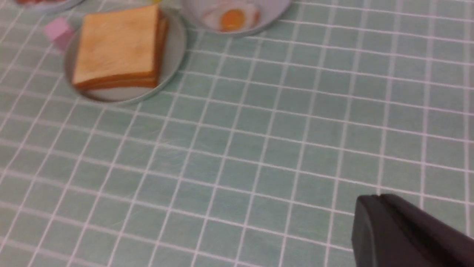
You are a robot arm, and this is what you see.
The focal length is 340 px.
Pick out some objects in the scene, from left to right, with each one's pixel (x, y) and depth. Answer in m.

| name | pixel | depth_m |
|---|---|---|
| pink block | [58, 31] | 0.525 |
| white plate | [175, 48] | 0.523 |
| fried egg | [228, 15] | 0.530 |

